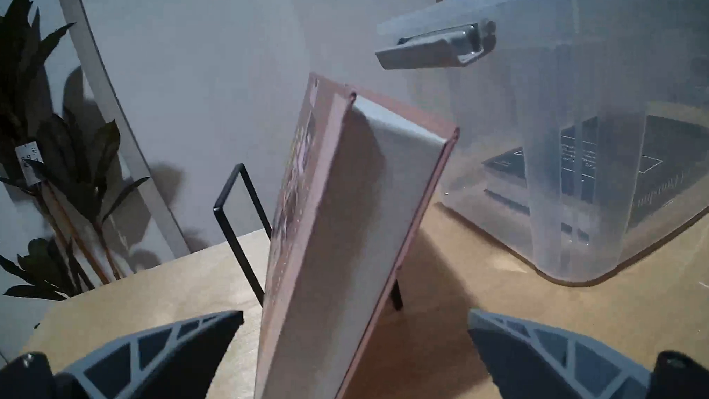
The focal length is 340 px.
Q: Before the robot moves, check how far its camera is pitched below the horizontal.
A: roughly 23°
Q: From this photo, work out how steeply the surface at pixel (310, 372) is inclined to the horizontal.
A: roughly 90°
